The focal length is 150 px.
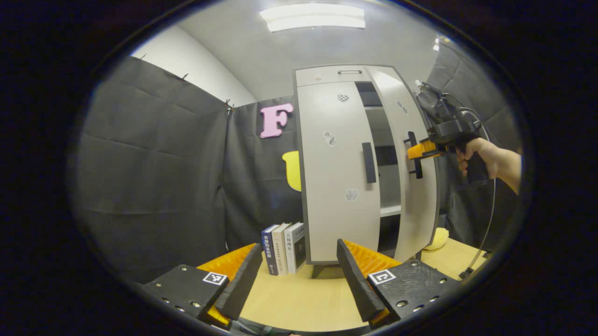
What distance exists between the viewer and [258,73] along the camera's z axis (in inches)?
81.20

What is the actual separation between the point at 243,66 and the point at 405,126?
273.2 cm

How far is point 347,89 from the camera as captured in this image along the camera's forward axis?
1.736 ft

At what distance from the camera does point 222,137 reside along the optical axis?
1.137 meters

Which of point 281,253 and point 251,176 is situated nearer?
point 281,253

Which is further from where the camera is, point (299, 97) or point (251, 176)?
point (251, 176)

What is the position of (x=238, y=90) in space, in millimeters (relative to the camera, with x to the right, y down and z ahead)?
(-1019, -1553, 2067)

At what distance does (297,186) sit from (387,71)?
974mm

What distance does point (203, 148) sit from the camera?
942mm

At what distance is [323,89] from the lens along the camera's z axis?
556mm

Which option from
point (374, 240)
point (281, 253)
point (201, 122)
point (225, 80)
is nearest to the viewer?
point (374, 240)

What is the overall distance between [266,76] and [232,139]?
190.9 centimetres

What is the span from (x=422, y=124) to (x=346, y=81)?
384 mm

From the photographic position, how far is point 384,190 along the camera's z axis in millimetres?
703

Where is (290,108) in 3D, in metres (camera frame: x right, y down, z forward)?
(-0.067, -0.612, 1.179)

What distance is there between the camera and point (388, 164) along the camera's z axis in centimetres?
70.1

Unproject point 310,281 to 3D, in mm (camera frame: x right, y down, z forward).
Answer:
(58, 573, 500)

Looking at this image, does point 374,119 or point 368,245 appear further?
point 374,119

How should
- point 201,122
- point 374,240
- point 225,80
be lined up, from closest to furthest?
point 374,240 < point 201,122 < point 225,80

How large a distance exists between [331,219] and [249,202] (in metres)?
0.811

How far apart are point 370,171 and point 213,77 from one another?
239.0cm

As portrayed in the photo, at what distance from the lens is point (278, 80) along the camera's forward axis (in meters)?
2.273

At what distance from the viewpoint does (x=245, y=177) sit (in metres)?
1.125
